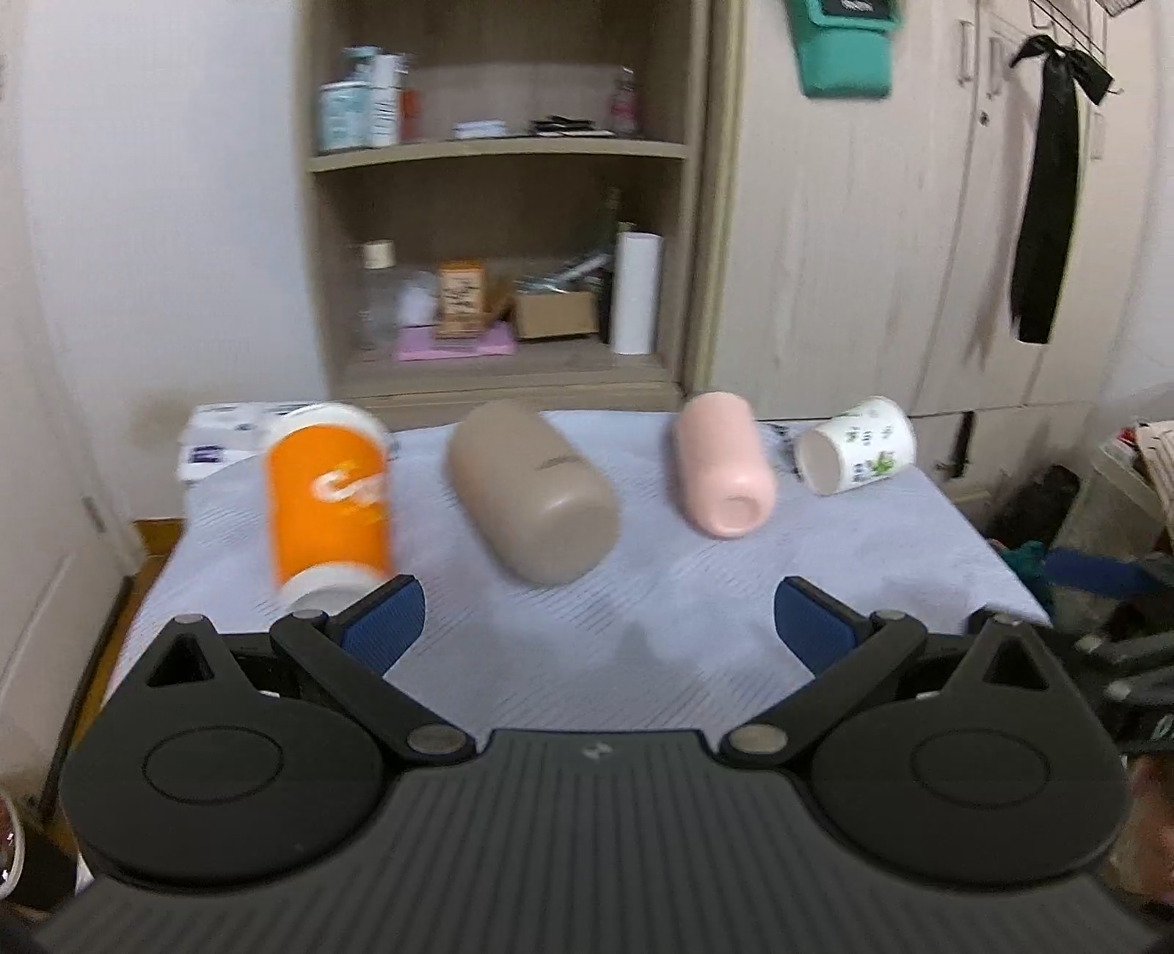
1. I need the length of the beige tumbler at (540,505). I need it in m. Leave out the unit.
0.119
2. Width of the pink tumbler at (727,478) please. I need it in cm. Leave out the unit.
5.8
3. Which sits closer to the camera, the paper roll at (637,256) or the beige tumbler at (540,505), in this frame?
beige tumbler
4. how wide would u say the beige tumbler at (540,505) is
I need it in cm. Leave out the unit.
7.1
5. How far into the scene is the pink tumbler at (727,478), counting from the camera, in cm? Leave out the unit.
32.9
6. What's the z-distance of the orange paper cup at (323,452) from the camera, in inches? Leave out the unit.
11.4
